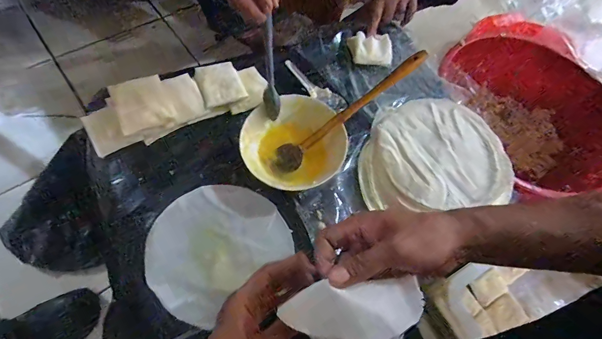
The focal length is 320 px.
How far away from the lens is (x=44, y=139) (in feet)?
2.359

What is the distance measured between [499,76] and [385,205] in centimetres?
54.1

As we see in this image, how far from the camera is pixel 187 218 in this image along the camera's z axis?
44.2cm

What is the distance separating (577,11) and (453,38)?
358 millimetres

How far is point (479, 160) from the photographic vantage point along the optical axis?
49.6 centimetres

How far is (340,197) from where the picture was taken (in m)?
0.485

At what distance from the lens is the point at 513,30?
94.8 cm

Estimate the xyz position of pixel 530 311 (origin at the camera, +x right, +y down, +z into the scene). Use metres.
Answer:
(0.473, 0.293, 0.651)

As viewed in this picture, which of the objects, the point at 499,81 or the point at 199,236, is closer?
the point at 199,236

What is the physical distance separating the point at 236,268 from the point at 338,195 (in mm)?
184

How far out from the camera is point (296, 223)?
0.468 meters

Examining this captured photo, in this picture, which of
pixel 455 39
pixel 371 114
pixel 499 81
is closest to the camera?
pixel 371 114

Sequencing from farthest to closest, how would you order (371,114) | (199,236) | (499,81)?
1. (499,81)
2. (371,114)
3. (199,236)

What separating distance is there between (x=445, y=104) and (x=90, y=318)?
754 mm

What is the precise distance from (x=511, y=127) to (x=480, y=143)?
42.0cm

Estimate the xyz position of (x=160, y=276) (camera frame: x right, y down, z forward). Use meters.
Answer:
(-0.180, 0.137, 0.404)

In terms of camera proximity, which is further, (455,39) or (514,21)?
(455,39)

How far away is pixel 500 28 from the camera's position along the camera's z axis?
0.894 m

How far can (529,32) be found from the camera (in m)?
0.911

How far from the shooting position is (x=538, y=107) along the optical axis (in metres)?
0.725

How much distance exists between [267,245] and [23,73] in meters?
0.785

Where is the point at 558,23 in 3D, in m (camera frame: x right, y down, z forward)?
(0.893, -0.508, 1.094)

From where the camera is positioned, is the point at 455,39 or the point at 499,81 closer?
the point at 499,81
